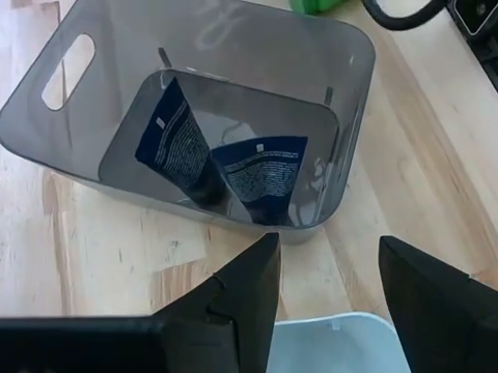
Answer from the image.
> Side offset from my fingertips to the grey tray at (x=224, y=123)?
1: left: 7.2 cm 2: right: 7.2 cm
1
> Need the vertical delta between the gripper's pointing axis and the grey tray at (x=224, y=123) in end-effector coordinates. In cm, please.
up: 1.2 cm
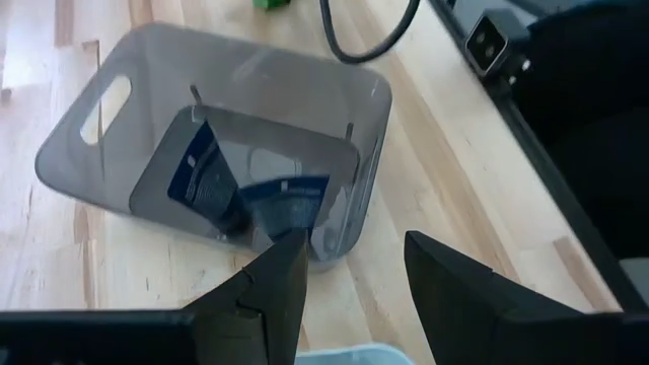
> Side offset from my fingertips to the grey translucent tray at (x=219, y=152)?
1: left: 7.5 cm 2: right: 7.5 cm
1
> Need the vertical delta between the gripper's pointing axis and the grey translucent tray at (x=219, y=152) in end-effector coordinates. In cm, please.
up: 0.7 cm
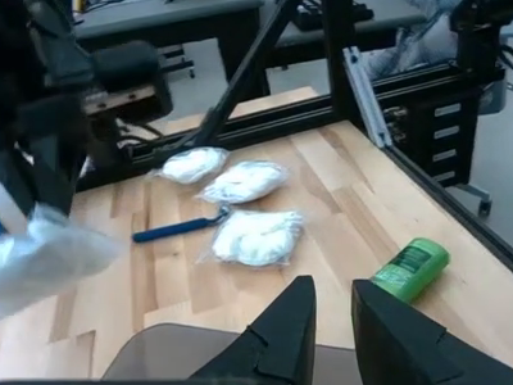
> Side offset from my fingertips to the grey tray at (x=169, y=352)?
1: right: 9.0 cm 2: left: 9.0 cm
2
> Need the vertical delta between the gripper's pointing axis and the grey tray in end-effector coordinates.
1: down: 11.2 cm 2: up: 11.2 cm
1
